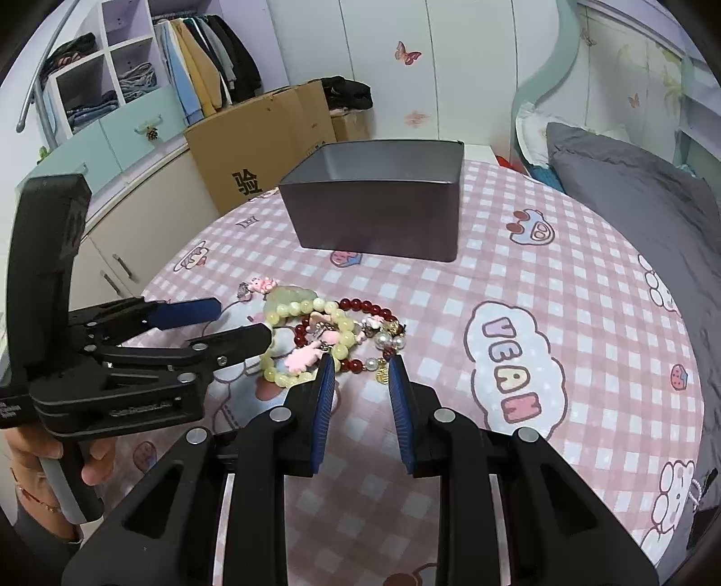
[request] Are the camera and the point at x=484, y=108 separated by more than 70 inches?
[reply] No.
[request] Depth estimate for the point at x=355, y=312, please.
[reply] Roughly 18.9 centimetres.
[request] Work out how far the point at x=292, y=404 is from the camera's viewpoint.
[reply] Roughly 8.5 centimetres.
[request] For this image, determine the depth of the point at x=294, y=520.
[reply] Roughly 10.2 centimetres.
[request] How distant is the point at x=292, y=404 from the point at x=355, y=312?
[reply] Roughly 10.8 centimetres.
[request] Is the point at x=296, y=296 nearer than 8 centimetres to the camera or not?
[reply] No.
